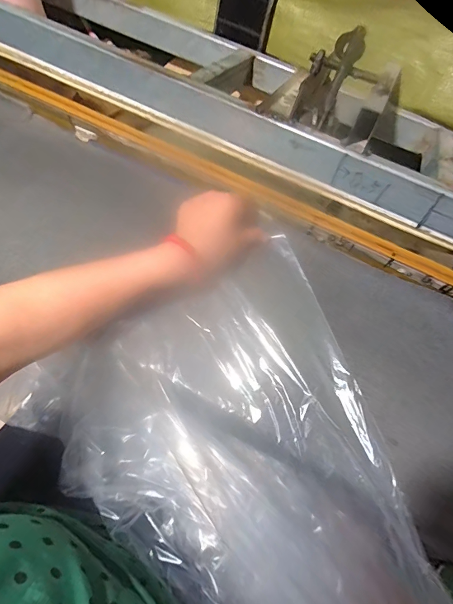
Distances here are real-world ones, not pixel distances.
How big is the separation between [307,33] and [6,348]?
1.828 ft

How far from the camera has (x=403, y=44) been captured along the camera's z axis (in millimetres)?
448

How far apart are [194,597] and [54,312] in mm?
329

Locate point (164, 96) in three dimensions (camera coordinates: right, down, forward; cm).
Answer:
(-6.8, -22.4, 39.0)

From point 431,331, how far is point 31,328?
1.393 feet

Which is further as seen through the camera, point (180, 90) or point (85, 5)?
point (85, 5)

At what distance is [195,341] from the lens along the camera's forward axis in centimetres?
39.1

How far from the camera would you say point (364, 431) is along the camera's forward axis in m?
0.36

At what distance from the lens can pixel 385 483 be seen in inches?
13.55

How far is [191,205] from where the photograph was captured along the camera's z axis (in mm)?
407

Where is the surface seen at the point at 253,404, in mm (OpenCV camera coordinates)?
(28, 106, 368)

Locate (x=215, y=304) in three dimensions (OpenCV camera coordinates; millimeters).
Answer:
(-13, 3, 404)

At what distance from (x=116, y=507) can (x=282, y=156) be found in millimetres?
442

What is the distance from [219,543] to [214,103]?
491mm

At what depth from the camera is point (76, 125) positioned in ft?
1.63

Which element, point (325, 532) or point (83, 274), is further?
point (325, 532)

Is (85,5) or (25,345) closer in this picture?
(25,345)

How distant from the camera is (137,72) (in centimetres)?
38.3

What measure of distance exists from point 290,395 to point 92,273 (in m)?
0.23

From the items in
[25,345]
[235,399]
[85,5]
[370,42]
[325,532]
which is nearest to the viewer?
[25,345]

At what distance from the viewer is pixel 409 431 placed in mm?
367

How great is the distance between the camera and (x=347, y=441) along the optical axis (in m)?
0.36

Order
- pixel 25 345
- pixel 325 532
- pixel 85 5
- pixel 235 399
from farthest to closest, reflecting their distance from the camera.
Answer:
pixel 85 5 > pixel 325 532 > pixel 235 399 > pixel 25 345
